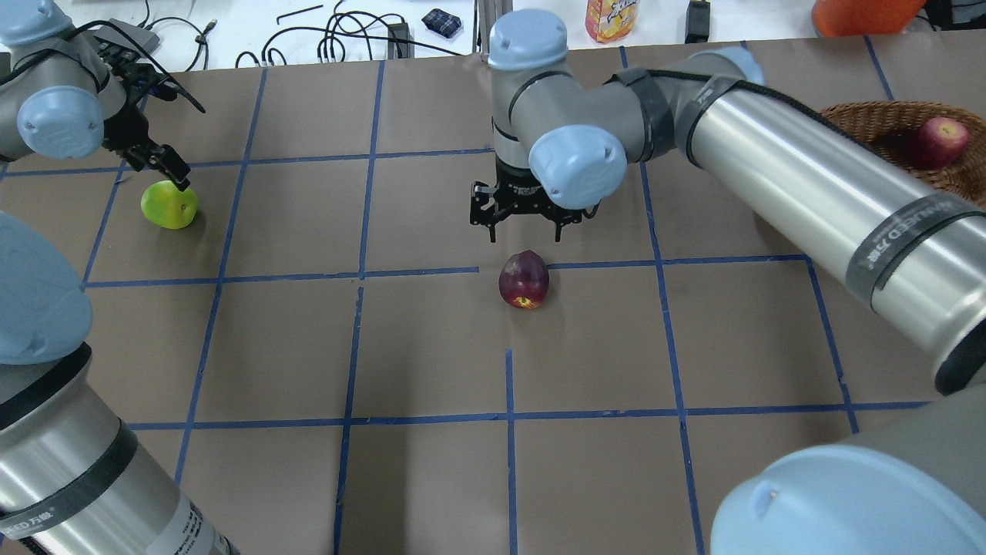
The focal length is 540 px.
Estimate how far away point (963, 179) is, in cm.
88.4
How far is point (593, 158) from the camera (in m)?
0.45
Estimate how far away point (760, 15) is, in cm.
118.8
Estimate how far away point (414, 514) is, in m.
0.74
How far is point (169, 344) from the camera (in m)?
0.86
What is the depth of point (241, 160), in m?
1.00
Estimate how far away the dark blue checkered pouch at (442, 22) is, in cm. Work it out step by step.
Opposite edges: (425, 13), (458, 31)
Physical span ≈ 8.8 cm
Span in pixels = √((458 − 425)² + (31 − 13)²) = 38 px
Distance from the camera = focal length × physical span ÷ span in pixels = 540 × 8.8 ÷ 38 = 125.1 cm
